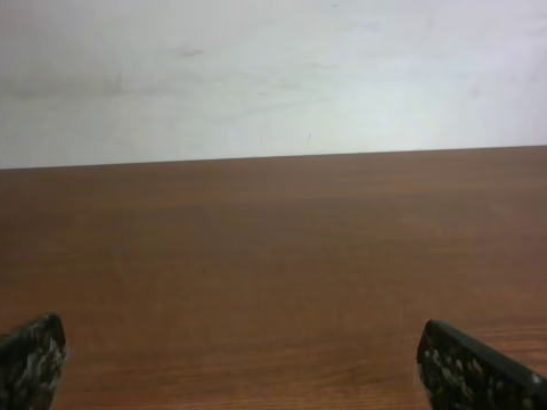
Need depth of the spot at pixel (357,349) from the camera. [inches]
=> About 12 in.
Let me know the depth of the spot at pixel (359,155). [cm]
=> Depth: 64 cm.
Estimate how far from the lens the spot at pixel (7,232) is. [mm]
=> Maybe 432 mm.
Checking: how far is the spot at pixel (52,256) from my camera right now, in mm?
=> Around 394 mm.
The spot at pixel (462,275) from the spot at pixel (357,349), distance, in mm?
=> Best guess: 151 mm.
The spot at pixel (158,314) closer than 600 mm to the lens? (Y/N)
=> Y.
